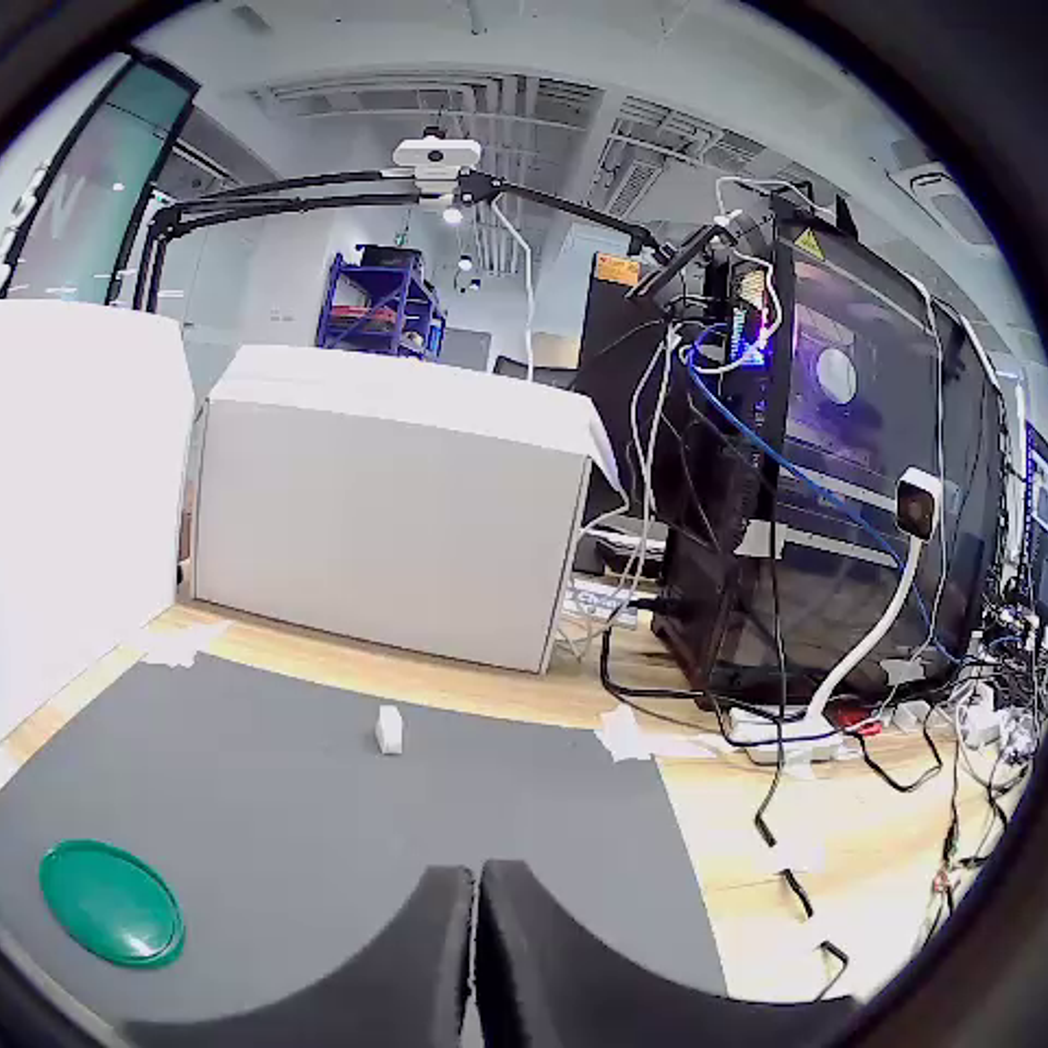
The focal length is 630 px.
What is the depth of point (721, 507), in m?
0.534
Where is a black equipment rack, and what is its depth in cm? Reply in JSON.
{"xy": [813, 503], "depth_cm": 45.8}
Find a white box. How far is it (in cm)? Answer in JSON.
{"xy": [387, 527], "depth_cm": 51.2}
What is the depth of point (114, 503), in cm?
39.3
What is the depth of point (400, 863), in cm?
26.6
